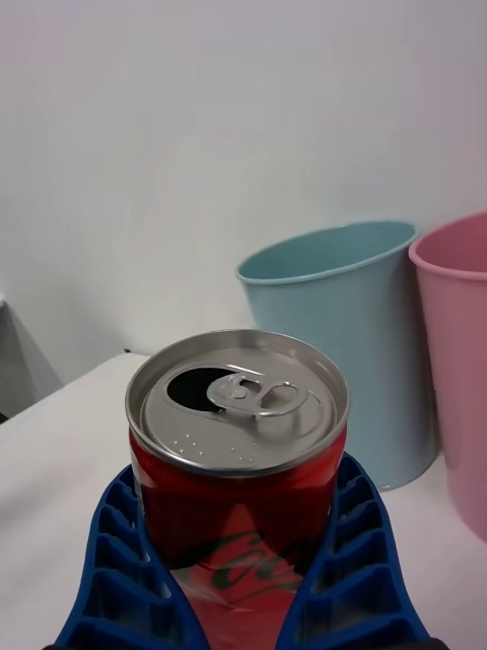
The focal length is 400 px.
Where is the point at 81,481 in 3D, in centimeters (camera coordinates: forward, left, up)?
(51.1, 20.3, -19.8)

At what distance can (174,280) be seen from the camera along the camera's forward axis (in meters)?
0.659

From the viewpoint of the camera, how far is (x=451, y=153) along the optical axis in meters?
0.327

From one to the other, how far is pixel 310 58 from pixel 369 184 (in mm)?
126

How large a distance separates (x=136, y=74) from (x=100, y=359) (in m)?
0.675

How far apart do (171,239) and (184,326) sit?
162mm

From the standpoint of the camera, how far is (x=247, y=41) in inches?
15.46

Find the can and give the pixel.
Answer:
[237,457]

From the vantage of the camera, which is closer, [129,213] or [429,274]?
[429,274]

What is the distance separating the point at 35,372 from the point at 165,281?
39.54 inches

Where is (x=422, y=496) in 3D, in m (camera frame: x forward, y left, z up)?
(0.352, -0.163, -0.150)

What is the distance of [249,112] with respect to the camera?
42.8 cm

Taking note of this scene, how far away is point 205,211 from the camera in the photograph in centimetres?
53.9

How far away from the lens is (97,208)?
2.285ft

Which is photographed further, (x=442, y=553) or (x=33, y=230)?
(x=33, y=230)

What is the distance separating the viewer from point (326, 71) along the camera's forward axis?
14.14 inches

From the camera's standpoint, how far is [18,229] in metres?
0.942

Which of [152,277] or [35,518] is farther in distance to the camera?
[152,277]
